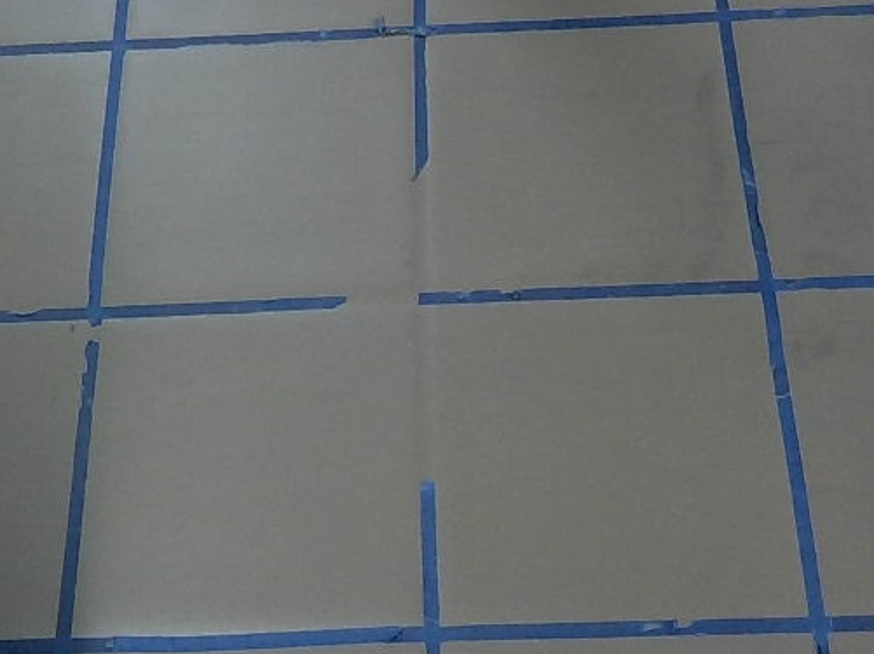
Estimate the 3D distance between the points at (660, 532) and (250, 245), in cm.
36.0
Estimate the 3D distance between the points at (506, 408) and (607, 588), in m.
0.138
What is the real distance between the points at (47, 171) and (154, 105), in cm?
9.8
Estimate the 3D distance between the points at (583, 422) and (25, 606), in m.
0.394
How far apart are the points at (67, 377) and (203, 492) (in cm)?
13.4
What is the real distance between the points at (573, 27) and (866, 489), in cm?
42.2
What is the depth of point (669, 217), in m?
0.900
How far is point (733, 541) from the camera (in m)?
0.800
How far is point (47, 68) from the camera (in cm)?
98.9
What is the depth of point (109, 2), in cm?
100.7
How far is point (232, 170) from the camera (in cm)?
93.8
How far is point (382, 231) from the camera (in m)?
0.910
